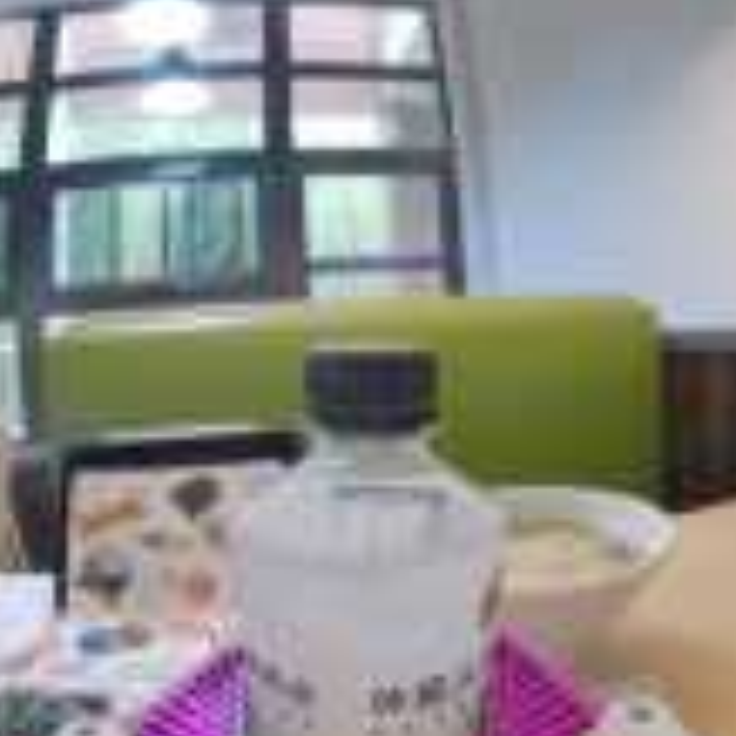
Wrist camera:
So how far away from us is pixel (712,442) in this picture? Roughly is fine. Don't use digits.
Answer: Forty-three inches.
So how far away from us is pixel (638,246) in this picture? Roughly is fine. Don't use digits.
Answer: Sixty-five inches.
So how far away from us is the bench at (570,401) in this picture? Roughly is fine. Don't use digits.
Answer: Forty-six inches.
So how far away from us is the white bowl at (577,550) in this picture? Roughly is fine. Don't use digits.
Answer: Fifteen inches.
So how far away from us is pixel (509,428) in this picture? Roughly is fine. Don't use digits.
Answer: Forty-five inches.
